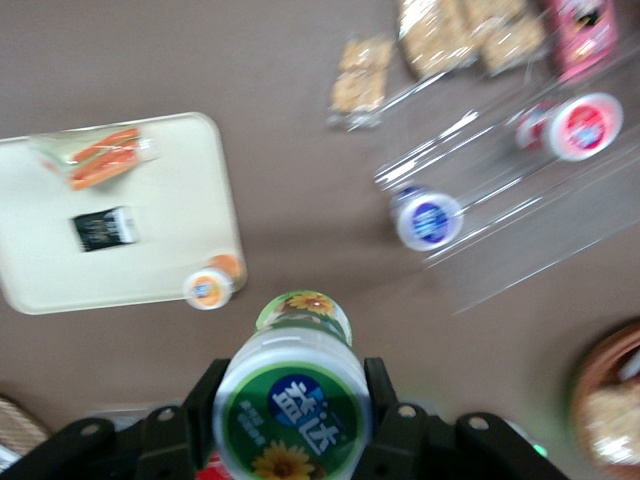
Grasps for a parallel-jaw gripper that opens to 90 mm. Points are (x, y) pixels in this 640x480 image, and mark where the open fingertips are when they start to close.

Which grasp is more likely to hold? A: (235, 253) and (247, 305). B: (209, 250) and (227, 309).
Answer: B

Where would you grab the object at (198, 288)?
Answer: [[191, 264], [235, 299]]

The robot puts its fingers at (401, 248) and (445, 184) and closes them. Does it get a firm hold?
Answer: Yes

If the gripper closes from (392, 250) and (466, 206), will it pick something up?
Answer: Yes

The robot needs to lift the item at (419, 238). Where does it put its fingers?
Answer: [[394, 244], [451, 189]]

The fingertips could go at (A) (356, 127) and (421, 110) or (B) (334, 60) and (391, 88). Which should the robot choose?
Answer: B

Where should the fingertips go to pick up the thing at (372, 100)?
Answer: [[329, 76], [390, 90]]

